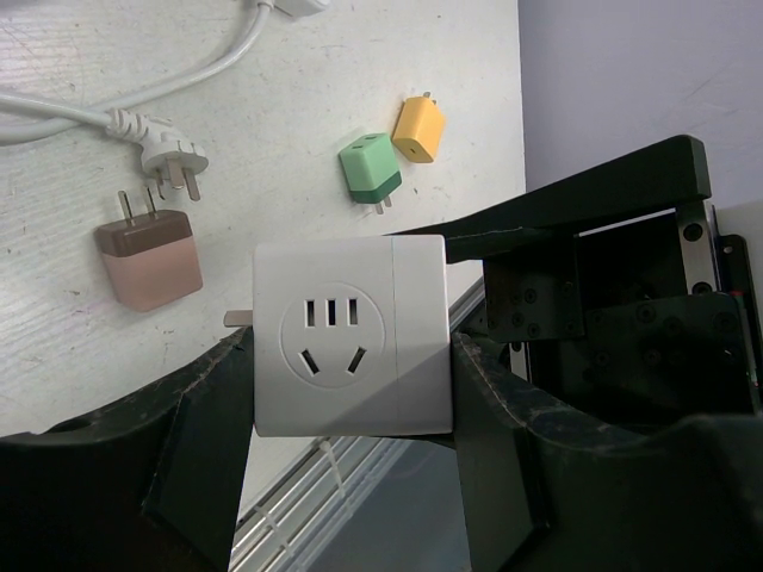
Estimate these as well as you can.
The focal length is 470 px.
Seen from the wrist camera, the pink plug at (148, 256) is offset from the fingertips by 108 millimeters to the left.
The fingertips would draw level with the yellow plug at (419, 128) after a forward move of 283 millimeters.
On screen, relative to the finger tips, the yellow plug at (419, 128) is higher.
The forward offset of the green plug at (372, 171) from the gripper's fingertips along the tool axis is 220 millimeters.
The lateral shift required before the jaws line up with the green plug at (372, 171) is 4 millimeters to the right.
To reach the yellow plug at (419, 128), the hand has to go right.
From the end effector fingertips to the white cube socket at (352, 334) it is 16 millimeters.
